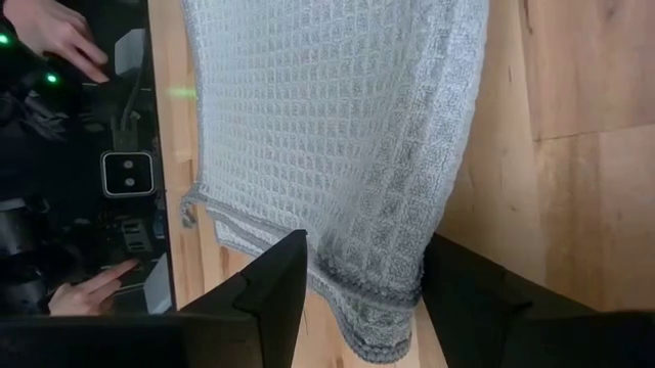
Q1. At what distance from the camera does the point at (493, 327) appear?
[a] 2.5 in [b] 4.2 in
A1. a

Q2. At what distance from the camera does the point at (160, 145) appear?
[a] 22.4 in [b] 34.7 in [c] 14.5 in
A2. c

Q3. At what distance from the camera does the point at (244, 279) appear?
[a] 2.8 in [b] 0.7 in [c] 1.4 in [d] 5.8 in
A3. a

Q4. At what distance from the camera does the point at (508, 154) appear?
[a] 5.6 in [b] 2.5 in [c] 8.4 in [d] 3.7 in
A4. d

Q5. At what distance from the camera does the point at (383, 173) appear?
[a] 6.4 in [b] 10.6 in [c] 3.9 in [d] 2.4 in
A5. c

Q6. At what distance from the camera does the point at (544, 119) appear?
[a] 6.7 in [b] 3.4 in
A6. b

